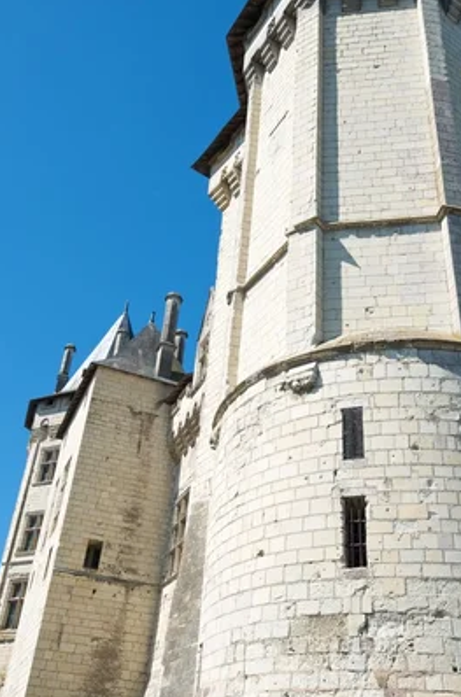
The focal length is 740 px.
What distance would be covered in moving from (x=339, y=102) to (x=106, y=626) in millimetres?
11559

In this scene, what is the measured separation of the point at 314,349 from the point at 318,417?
102cm

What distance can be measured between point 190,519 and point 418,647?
7.82 m

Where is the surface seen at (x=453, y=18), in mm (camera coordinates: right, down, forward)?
(4122, -6119, 13433)

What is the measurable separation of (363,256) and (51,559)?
10.3 meters

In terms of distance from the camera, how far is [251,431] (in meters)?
10.2

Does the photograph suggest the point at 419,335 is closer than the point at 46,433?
Yes

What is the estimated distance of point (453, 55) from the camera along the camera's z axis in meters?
12.8

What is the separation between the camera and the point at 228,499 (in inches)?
399

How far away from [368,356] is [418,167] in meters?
3.65

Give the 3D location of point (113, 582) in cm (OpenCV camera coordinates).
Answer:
(-257, 514, 1648)

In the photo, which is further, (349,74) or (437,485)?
(349,74)

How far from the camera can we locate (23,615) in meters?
18.8

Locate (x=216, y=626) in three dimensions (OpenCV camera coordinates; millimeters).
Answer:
(-170, 3463, 9310)

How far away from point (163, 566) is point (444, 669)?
1069 cm

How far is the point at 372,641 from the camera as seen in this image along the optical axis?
301 inches

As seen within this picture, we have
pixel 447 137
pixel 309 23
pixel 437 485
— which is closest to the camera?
pixel 437 485

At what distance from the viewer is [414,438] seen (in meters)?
8.69

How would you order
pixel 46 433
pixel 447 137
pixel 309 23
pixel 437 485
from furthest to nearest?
pixel 46 433 → pixel 309 23 → pixel 447 137 → pixel 437 485

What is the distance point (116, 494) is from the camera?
58.1 ft

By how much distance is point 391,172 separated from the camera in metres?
11.4

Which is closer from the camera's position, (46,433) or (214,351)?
(214,351)

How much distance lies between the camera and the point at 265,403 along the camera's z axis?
33.2 feet
